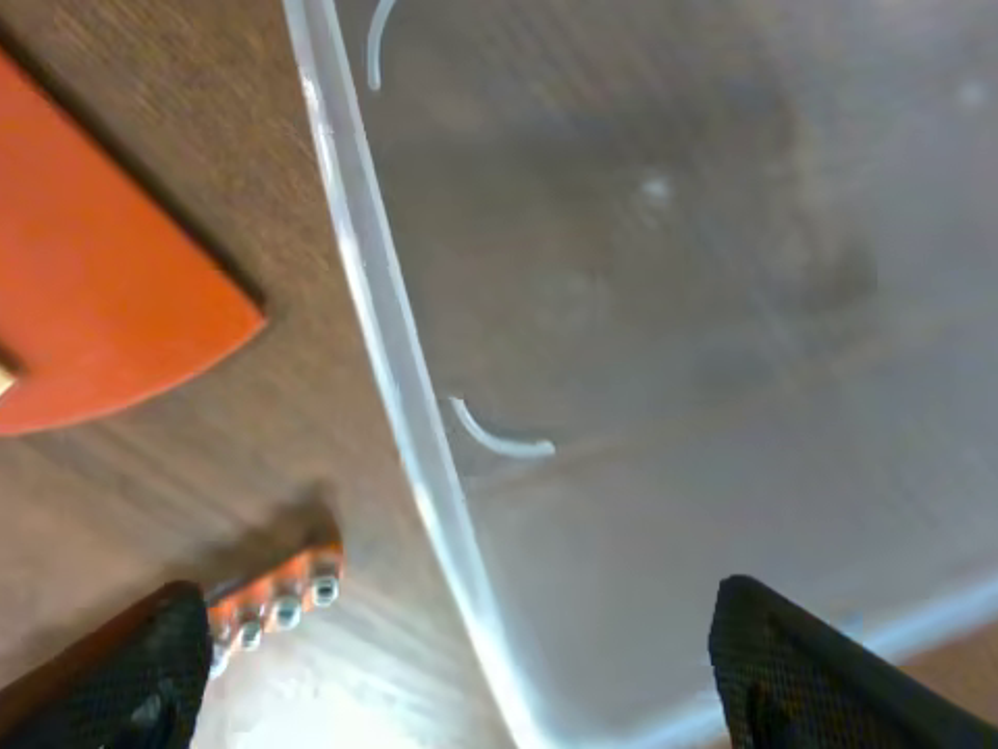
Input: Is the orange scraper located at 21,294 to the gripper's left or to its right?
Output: The answer is left.
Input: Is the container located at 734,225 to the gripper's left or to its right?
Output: The answer is right.
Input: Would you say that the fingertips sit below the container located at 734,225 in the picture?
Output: Yes.
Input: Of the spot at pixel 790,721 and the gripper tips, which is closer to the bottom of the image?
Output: The spot at pixel 790,721 is nearer the bottom of the image than the gripper tips.
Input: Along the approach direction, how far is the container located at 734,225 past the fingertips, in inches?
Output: 5.9 in forward.
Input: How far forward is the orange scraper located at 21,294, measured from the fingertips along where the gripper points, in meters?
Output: Approx. 0.087 m.
